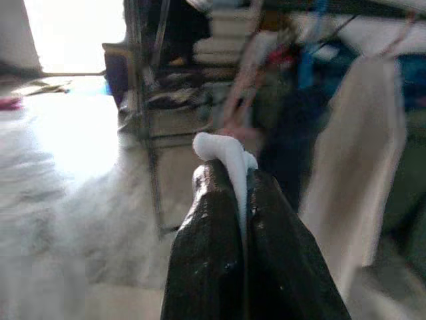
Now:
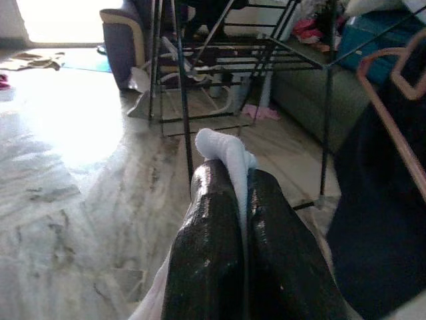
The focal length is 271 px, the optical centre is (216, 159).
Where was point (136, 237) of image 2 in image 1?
[108, 232]
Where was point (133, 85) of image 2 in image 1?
[124, 105]
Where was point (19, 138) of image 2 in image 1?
[21, 149]
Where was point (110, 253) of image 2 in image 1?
[82, 244]
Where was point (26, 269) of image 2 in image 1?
[8, 255]
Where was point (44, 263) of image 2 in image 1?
[23, 250]
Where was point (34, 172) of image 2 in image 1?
[28, 177]
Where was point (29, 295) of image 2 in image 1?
[6, 276]
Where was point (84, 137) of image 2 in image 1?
[78, 149]
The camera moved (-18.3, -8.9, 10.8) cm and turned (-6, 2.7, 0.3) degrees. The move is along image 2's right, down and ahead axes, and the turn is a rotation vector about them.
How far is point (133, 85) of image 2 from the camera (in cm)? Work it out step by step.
Match in image 1: (124, 105)
Lens distortion: small
Without the rotation = (124, 105) rotated by (6, -2.7, -0.3) degrees = (106, 74)
Disparity in x = 106 - 133 = -27 px
Pixels from centre = 106 - 216 = -110 px
Depth = (focal length * move right - pixels from centre * move ahead) / disparity = (271 * (-18.3) - (-110) * 10.8) / (-27) = (-4959.3 - (-1188)) / (-27) = -3771.3 / (-27) = 139.7 cm
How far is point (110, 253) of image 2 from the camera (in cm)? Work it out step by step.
Match in image 1: (82, 244)
Lens distortion: small
Without the rotation = (82, 244) rotated by (6, -2.7, -0.3) degrees = (70, 216)
Disparity in x = 70 - 110 = -40 px
Pixels from centre = 70 - 216 = -146 px
Depth = (focal length * move right - pixels from centre * move ahead) / disparity = (271 * (-18.3) - (-146) * 10.8) / (-40) = (-4959.3 - (-1576.8)) / (-40) = -3382.5 / (-40) = 84.6 cm
